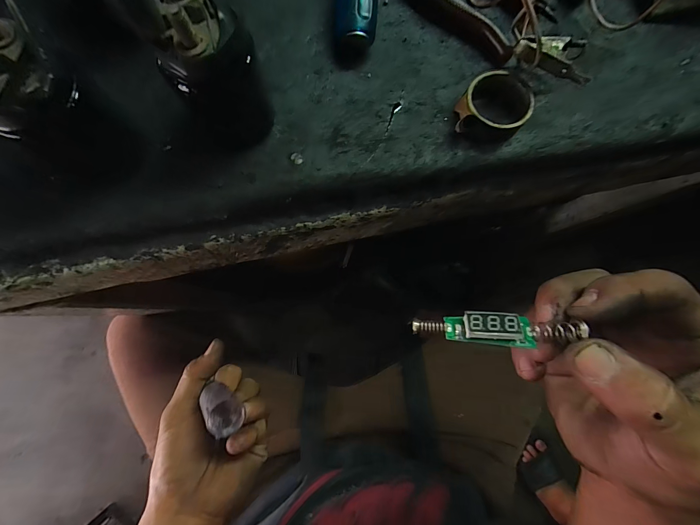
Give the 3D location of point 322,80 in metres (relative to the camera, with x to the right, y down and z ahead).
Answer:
(-0.019, -0.127, 0.223)

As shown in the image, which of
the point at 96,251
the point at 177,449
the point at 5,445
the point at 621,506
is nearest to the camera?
the point at 621,506

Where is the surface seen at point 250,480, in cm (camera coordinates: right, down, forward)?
(-8.2, 17.9, 26.2)

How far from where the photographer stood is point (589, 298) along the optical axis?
0.143m

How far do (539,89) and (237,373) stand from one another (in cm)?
33.8

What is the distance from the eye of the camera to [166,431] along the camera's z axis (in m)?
0.246

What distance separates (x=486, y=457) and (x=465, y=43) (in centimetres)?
45.6

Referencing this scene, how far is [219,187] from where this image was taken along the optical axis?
209 mm

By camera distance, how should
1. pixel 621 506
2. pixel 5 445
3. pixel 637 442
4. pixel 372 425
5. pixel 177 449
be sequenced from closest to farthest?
pixel 637 442, pixel 621 506, pixel 177 449, pixel 372 425, pixel 5 445

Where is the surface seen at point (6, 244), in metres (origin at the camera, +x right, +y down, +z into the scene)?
(-0.221, -0.012, 0.205)

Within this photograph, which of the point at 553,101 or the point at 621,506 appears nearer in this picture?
the point at 621,506

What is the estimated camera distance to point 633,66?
0.233 m

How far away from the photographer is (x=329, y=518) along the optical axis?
26.7 cm

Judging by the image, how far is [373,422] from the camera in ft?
1.371

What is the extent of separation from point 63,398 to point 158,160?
1.264 metres

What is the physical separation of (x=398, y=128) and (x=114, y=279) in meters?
0.240

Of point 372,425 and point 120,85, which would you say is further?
point 372,425

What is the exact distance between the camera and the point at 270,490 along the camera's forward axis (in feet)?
1.247

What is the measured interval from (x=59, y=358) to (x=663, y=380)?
4.665 feet

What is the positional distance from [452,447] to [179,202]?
42.6 centimetres

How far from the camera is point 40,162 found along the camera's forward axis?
0.201 meters

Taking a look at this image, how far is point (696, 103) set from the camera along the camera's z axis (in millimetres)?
228

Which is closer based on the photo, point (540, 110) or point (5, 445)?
point (540, 110)
